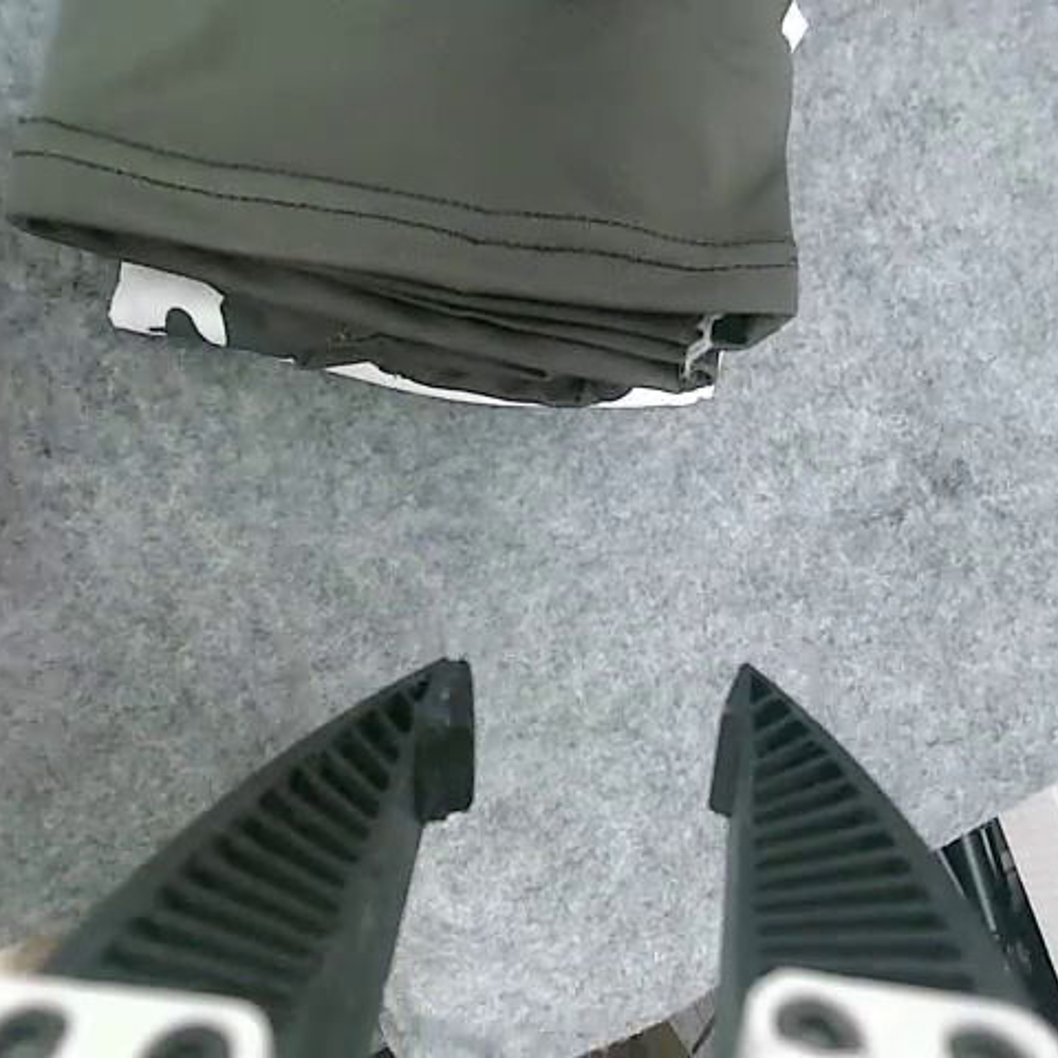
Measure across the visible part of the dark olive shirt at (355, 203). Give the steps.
Actual span ~ 15.4 cm
Edge pixels: (7, 203), (790, 203)
Apparent span = 790 - 7 = 783 px
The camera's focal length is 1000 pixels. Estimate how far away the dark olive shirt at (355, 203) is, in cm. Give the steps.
Distance = focal length * actual span / apparent span = 1000 * 15.4 / 783 = 19.7 cm
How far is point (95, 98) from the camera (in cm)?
19.1
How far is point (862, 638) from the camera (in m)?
0.277
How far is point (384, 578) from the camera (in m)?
0.246
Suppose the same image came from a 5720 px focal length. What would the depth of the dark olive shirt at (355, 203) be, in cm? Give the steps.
Distance = focal length * actual span / apparent span = 5720 * 15.4 / 783 = 112.5 cm
